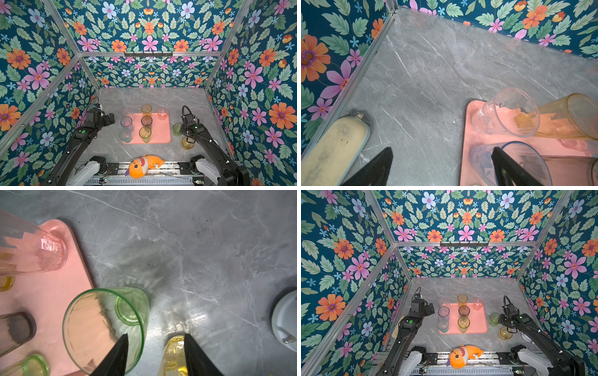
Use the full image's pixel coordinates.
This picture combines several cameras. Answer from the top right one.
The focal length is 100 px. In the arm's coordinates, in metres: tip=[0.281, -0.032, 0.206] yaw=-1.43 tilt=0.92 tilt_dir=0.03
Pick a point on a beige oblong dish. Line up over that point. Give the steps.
Beige oblong dish: at (333, 148)
Spot straight below the gripper: (434, 148)
Gap right in the image ≈ -0.203 m
Gap up in the image ≈ 0.002 m
Image right, in the arm's axes = (cos(yaw), sin(yaw)) = (cos(-1.43), sin(-1.43)) = (0.140, -0.990)
Image up, in the arm's axes = (-sin(yaw), cos(yaw)) = (0.990, 0.140)
Move = gap right × image right + gap up × image up = -0.203 × (0.140, -0.990) + 0.002 × (0.990, 0.140) = (-0.026, 0.201) m
Goal = tip + move = (0.281, -0.032) + (-0.026, 0.201) = (0.255, 0.169) m
Distance to move = √((-0.026)² + 0.201²) = 0.203 m
Lined up already (within 0.02 m)? 0.203 ≥ 0.02, so no
